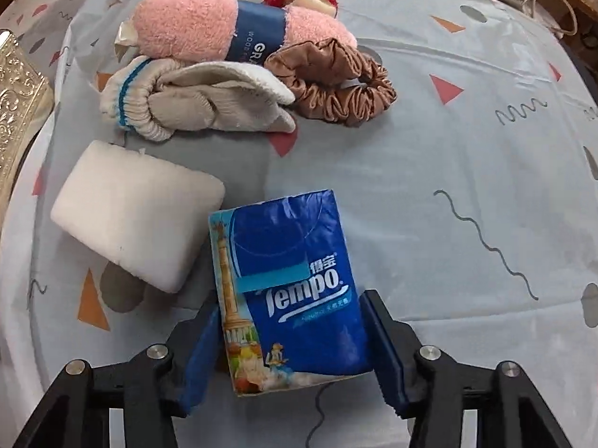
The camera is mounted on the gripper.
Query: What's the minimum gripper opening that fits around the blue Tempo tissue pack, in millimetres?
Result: 49 mm.
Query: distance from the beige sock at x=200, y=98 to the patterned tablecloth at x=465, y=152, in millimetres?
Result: 151 mm.
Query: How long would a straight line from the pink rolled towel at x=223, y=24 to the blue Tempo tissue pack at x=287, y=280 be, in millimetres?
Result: 123 mm.
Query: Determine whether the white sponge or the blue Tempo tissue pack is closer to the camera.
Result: The blue Tempo tissue pack.
